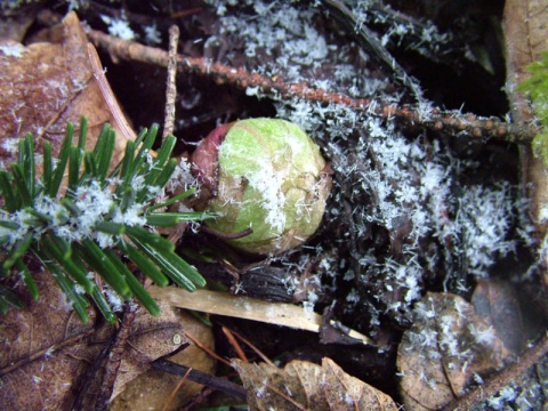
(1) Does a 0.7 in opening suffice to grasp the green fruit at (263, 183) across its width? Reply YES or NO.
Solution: NO.
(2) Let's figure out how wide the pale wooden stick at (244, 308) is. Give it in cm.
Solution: About 0.5 cm.
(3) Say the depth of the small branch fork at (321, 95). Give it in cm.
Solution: About 16.1 cm.
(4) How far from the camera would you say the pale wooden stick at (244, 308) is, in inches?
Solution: About 6.2 in.
